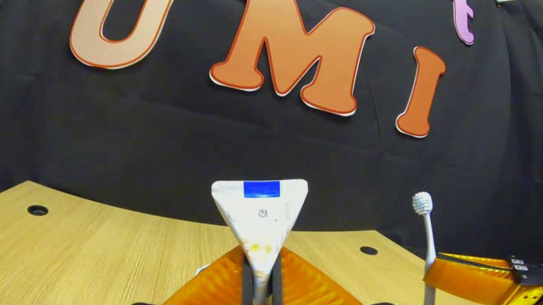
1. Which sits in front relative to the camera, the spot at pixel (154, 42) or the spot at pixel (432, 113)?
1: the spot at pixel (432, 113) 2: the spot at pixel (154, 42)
2
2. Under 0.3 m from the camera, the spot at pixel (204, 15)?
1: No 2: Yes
1
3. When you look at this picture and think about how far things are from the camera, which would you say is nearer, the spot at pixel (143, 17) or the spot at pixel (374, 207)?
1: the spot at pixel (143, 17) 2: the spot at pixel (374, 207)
1
